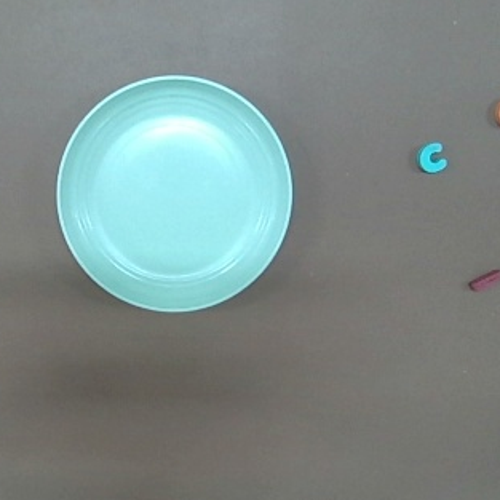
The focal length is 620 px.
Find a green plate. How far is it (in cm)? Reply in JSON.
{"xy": [174, 194], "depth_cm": 53.8}
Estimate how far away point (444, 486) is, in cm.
61.3
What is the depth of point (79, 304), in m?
0.569
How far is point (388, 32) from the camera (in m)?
0.511
